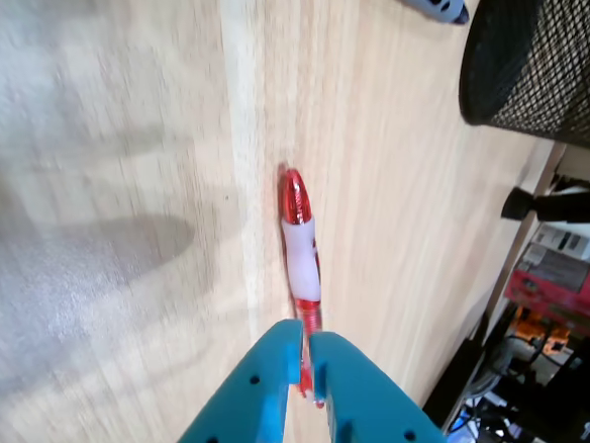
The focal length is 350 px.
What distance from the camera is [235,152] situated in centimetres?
12.3

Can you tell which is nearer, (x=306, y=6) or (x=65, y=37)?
(x=65, y=37)

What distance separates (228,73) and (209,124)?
0.016m

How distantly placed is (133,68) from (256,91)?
0.041 metres

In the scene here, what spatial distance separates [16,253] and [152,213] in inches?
1.42

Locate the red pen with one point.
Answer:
(300, 256)

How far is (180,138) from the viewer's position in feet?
0.351

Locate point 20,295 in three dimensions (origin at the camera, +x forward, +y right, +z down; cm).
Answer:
(9.0, -7.4, 2.0)

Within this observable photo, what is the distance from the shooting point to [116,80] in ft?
0.295

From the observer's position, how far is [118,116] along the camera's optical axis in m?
0.093

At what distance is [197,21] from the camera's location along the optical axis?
100 mm

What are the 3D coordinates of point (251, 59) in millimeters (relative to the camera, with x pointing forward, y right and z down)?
(115, -14, -51)

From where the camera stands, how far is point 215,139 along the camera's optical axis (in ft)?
0.379

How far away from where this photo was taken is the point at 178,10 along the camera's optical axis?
9.5 centimetres

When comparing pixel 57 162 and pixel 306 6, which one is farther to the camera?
pixel 306 6

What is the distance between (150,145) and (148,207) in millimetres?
19

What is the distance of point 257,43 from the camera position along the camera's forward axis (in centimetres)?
11.5

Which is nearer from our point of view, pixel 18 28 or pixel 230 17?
pixel 18 28
